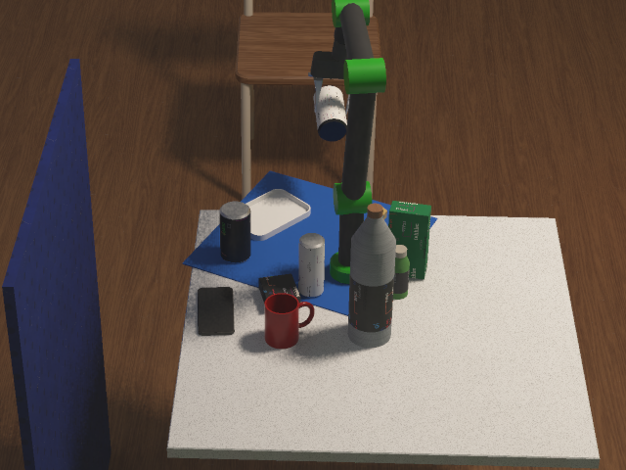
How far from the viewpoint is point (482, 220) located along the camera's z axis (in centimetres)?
352.5

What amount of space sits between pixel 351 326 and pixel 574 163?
7.156 feet

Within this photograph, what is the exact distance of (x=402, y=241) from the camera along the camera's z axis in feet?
10.80

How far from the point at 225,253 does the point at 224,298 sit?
13.4cm

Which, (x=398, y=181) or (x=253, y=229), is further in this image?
(x=398, y=181)

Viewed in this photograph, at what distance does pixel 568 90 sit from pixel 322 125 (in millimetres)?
2294

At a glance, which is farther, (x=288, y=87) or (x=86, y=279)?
(x=288, y=87)

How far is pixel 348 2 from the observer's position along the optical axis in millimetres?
3258

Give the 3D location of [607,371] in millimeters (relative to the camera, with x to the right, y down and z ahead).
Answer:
(805, 373, 4285)

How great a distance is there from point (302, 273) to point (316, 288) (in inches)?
1.77

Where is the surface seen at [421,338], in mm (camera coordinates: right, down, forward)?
(219, 209, 3181)

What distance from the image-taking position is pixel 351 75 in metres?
2.94

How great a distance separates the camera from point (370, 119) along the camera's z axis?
9.975ft

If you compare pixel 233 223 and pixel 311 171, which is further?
pixel 311 171

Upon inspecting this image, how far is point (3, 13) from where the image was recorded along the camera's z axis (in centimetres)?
593.7

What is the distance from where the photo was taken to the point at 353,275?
3.08 m

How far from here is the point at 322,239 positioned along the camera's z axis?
10.568 feet
